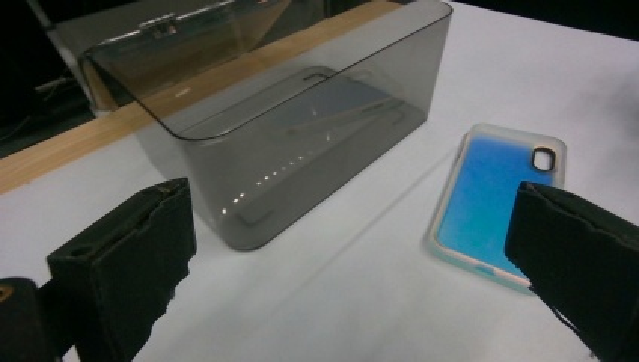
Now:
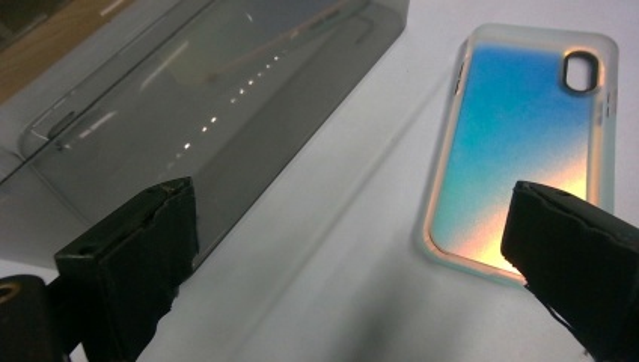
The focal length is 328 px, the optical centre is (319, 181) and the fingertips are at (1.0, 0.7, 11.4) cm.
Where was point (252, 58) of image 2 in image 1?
[320, 124]
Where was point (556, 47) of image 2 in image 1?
[528, 143]
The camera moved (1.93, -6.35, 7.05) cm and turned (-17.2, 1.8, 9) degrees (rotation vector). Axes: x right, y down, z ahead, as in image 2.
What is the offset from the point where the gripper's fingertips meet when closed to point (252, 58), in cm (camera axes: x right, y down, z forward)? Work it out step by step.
Same point in image 1: (320, 124)
Lens distortion: small
Without the rotation = (320, 124) rotated by (17.2, -1.8, -9) degrees = (291, 15)
Disparity in y = 15 − 58 = -43 px
Pixels from centre = 15 − 181 = -166 px
Depth = (focal length × move down − pixels from centre × move ahead) ÷ disparity = (328 × (-6.35) − (-166) × 7.05) ÷ (-43) = (-2082.8 − (-1170.3)) ÷ (-43) = -912.5 ÷ (-43) = 21.2 cm
Right of the camera = (x − centre x) × depth ÷ focal length = (252 − 319) × 21.2 ÷ 328 = -4.3 cm
Down from the camera = (y − centre y) × depth ÷ focal length = (58 − 181) × 21.2 ÷ 328 = -7.9 cm
Offset = (right, down, depth) − fingertips = (-4.3, -7.9, 21.2) − (1.0, 0.7, 11.4) = (-5.3, -8.6, 9.8) cm
Between the fingers? no
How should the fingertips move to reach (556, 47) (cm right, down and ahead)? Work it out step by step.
Same point in image 1: (528, 143)
Lens distortion: small
Without the rotation = (528, 143) rotated by (17.2, -1.8, -9) degrees = (517, 3)
Disparity in y = 3 − 47 = -44 px
Pixels from centre = 3 − 181 = -178 px
Depth = (focal length × move down − pixels from centre × move ahead) ÷ disparity = (328 × (-6.35) − (-178) × 7.05) ÷ (-44) = (-2082.8 − (-1254.9)) ÷ (-44) = -827.9 ÷ (-44) = 18.8 cm
Right of the camera ≈ 13.7 cm
Down from the camera ≈ -7.8 cm
Offset = (right, down, depth) − fingertips = (13.7, -7.8, 18.8) − (1.0, 0.7, 11.4) = (12.7, -8.5, 7.4) cm
Between the fingers? no
